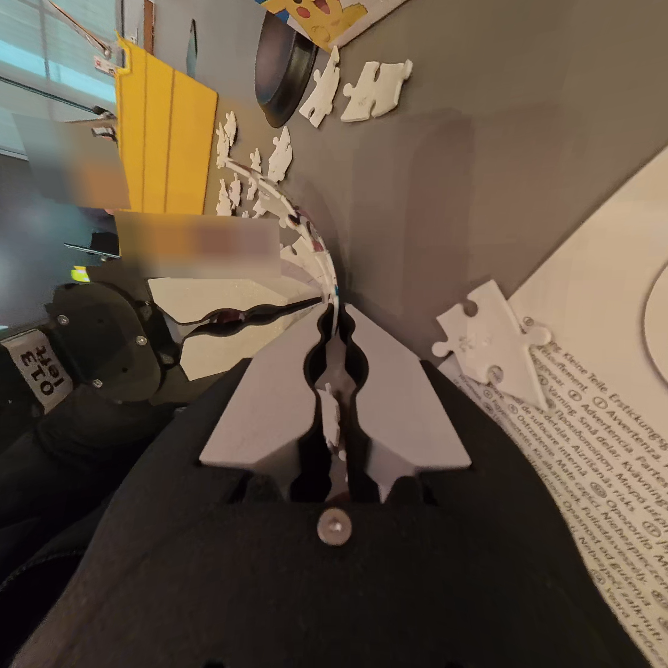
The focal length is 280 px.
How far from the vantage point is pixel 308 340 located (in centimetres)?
10.4

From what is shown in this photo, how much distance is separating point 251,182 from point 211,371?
0.19 metres

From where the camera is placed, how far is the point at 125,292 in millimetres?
153

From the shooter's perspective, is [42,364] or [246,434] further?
[42,364]

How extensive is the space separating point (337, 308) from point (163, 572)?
0.344 ft

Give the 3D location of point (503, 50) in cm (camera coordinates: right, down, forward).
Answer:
(5.4, -9.0, 8.9)

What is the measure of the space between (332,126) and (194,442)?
178 millimetres

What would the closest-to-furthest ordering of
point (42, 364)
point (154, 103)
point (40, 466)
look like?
point (42, 364) → point (40, 466) → point (154, 103)

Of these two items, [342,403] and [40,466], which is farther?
[40,466]

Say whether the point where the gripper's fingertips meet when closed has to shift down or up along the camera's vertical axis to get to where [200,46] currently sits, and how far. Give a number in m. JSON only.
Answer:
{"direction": "up", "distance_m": 0.449}

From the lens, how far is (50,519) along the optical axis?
0.924 ft

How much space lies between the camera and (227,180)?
33.0cm

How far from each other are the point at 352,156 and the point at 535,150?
9.2cm

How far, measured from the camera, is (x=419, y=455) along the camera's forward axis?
66mm

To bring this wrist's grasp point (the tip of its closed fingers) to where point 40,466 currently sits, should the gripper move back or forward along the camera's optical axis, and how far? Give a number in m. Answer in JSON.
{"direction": "forward", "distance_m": 0.130}

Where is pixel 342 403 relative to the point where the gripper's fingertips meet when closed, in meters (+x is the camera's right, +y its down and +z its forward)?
(0.004, 0.053, 0.002)

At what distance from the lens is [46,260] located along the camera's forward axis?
2641 mm

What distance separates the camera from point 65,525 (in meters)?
0.29

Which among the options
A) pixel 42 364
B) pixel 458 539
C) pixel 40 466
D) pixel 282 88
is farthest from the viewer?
pixel 40 466

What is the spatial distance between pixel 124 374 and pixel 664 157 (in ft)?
0.76

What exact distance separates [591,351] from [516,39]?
97 millimetres

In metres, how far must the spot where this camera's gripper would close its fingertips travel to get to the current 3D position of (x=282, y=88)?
0.16

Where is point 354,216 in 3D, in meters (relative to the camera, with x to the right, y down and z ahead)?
(0.011, -0.062, 0.147)

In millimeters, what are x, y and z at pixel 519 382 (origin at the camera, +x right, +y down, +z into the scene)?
(55, 14, 83)

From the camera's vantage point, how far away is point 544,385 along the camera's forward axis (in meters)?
0.08

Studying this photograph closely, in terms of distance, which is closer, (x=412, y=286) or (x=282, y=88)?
(x=412, y=286)

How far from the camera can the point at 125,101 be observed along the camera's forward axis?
12.43 inches
